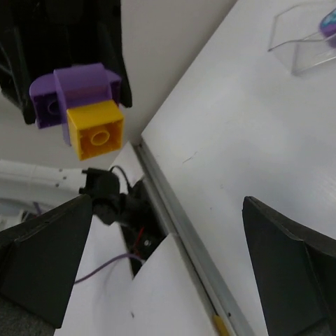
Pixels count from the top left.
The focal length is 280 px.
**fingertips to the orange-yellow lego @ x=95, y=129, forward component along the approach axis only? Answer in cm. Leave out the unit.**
4.8

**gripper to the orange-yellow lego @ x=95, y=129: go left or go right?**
left

